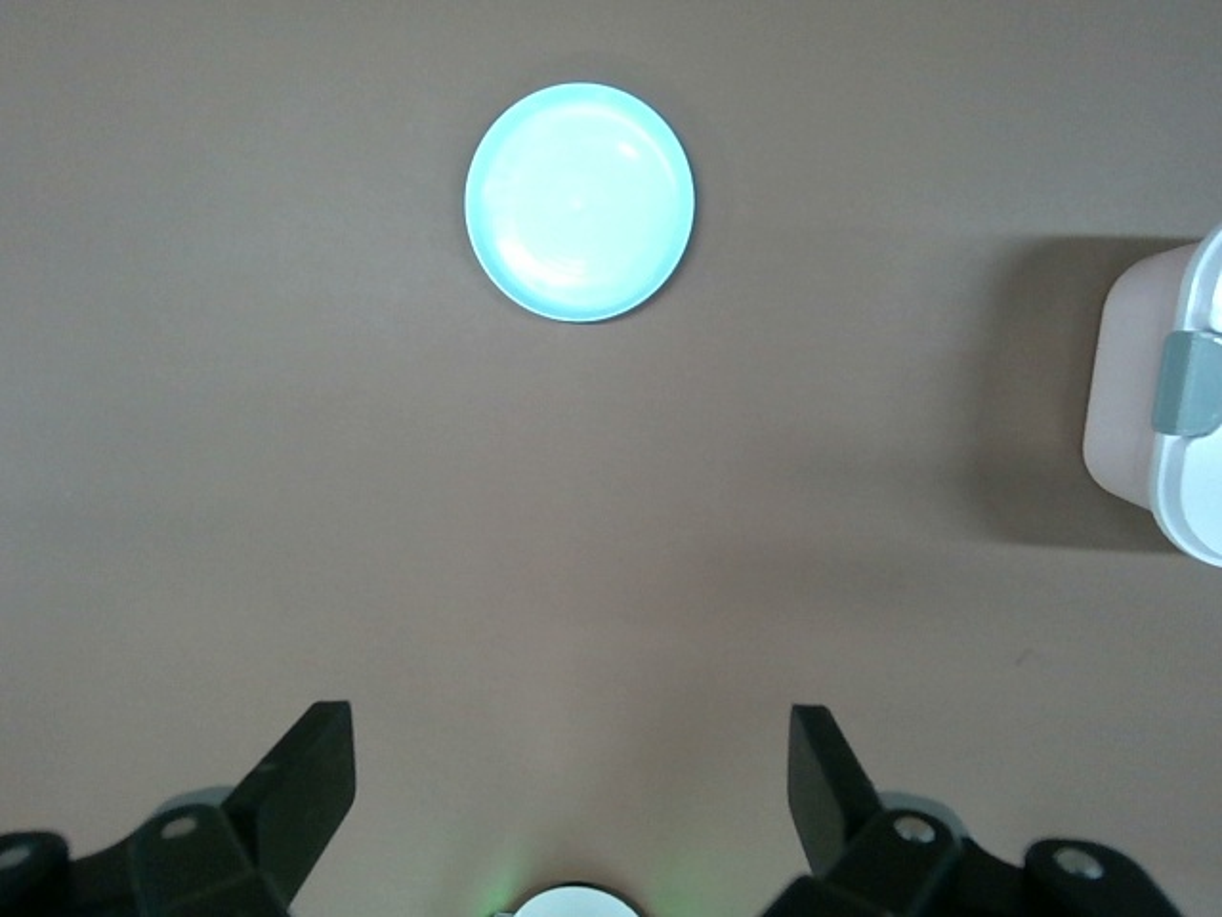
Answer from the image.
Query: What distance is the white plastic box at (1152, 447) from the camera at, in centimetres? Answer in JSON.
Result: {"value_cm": 48.9}
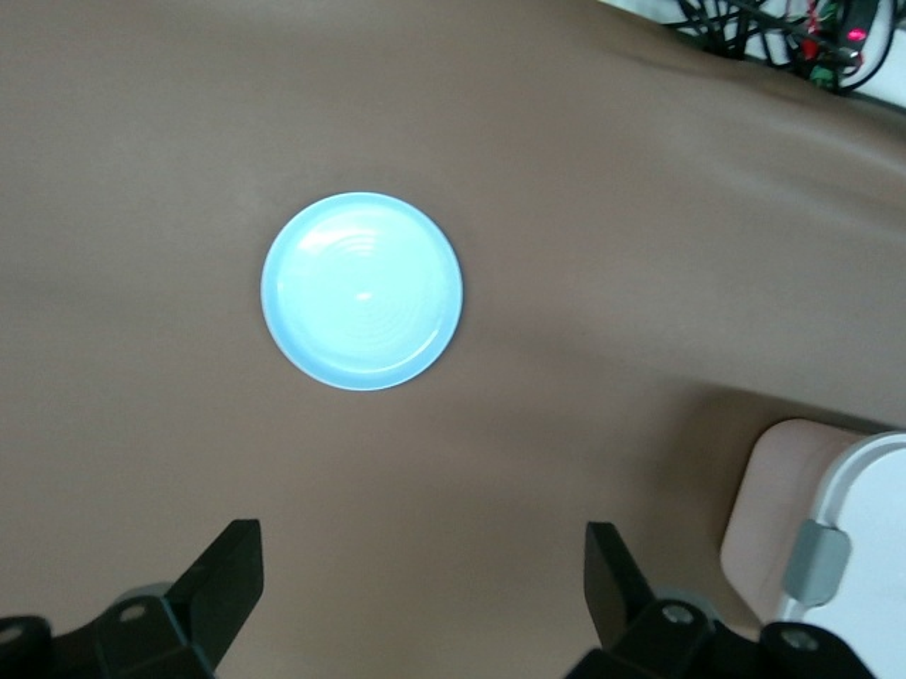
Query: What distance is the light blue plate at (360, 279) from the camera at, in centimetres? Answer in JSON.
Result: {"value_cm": 52.3}
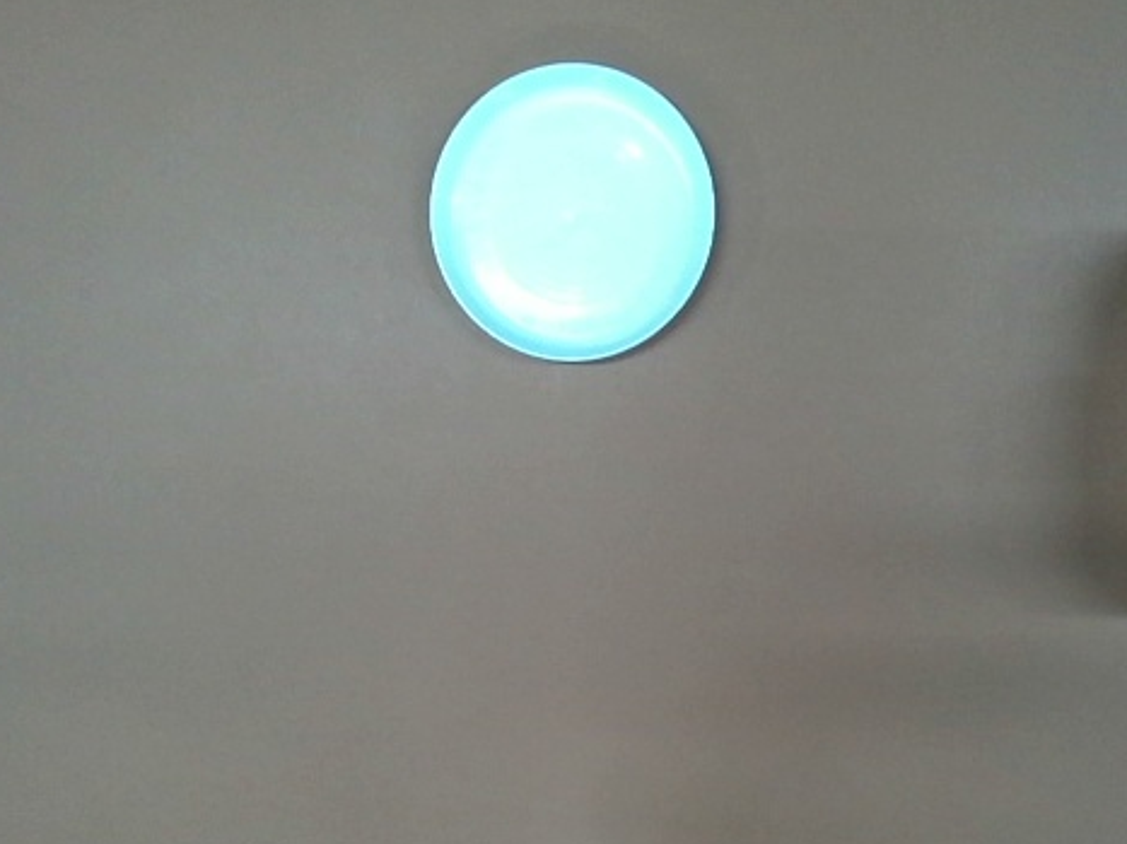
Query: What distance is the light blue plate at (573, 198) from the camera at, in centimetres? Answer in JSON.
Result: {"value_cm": 61.2}
